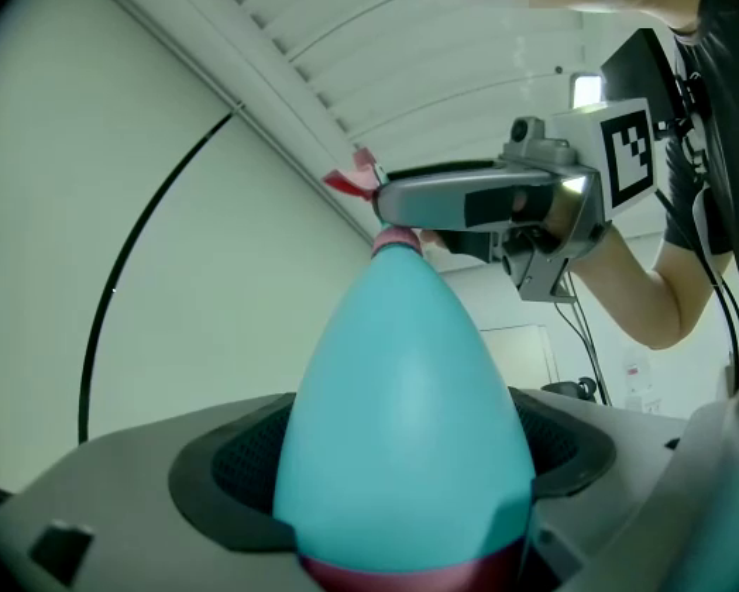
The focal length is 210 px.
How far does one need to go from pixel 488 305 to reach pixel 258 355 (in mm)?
2472

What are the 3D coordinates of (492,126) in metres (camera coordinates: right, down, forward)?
(0.911, -1.323, 1.191)

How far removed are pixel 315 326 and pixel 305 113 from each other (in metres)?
1.462

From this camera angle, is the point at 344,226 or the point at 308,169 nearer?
the point at 308,169

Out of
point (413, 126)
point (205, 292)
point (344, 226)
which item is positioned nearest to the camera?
point (205, 292)

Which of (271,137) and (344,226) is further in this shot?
(344,226)

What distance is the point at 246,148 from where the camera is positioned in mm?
1080

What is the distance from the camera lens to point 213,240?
0.925 meters

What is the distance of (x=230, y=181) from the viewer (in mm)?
1005

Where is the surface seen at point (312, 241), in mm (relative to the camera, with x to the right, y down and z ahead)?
(-414, -386, 1498)

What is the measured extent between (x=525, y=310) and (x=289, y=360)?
2472 millimetres

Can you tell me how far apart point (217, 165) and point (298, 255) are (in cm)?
71.3

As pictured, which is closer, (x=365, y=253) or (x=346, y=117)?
(x=346, y=117)

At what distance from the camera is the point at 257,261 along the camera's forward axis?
1122 mm

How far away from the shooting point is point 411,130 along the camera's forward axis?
138.6cm

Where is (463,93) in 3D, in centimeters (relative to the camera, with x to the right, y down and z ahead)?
(60.5, -142.2, 103.6)

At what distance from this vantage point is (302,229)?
4.708 feet

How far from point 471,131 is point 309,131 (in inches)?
48.33

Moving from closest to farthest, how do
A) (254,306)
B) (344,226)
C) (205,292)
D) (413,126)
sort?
(205,292) → (254,306) → (413,126) → (344,226)

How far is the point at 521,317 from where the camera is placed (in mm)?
2112

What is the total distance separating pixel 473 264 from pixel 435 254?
565 mm

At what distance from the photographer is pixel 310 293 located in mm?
1427

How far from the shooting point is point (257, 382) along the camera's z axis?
1.012m
